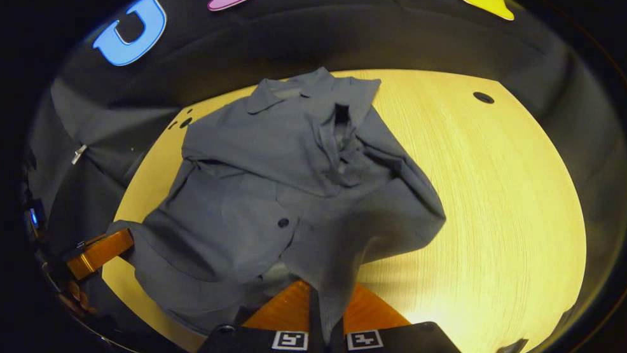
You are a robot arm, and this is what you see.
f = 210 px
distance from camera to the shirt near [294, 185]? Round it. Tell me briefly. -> Seen from the camera, the shirt near [294, 185] lies at a depth of 0.28 metres.
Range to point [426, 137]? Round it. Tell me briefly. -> The estimated depth of point [426, 137] from the camera is 0.29 metres.
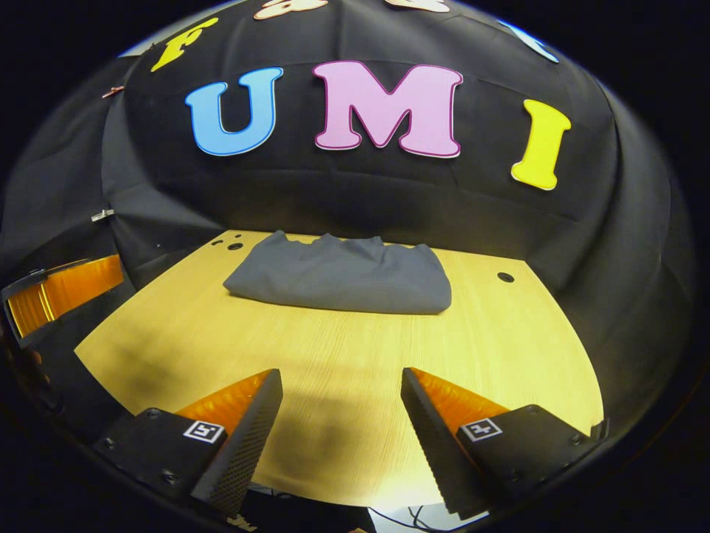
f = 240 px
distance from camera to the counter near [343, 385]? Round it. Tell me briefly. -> Seen from the camera, the counter near [343, 385] lies at a depth of 0.30 metres.
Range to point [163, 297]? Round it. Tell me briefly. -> The estimated depth of point [163, 297] from the camera is 0.44 metres.
